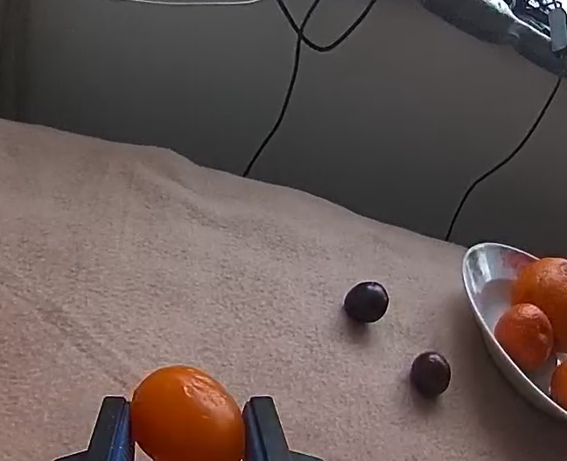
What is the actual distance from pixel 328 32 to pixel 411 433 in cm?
35.7

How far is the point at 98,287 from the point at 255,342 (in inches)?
3.21

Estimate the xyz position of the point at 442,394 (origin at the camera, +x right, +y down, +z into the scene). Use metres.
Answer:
(0.091, 0.089, 0.281)

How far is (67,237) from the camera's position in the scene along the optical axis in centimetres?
26.6

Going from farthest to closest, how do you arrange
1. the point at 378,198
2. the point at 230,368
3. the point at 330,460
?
the point at 378,198 → the point at 230,368 → the point at 330,460

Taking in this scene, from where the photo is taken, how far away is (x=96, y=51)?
45.7 centimetres

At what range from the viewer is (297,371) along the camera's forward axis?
0.831 ft

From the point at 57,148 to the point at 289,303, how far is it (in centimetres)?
18.3

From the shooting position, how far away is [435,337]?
0.321 meters

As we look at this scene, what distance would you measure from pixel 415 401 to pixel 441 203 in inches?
13.72

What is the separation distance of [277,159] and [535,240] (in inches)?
13.80

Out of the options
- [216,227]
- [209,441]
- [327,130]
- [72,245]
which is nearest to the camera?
[209,441]

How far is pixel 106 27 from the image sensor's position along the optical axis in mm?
447

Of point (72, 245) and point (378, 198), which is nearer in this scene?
point (72, 245)

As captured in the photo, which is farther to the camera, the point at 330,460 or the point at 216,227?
the point at 216,227

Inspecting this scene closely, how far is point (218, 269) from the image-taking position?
11.53 inches

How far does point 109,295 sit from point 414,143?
38.4 cm

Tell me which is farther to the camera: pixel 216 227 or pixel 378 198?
pixel 378 198

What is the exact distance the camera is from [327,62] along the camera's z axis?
484 millimetres

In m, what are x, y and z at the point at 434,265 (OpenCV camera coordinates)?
(0.115, 0.025, 0.395)

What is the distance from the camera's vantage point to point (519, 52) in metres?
0.503

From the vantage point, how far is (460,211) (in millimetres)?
589

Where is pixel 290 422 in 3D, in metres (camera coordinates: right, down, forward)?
(0.005, 0.084, 0.228)
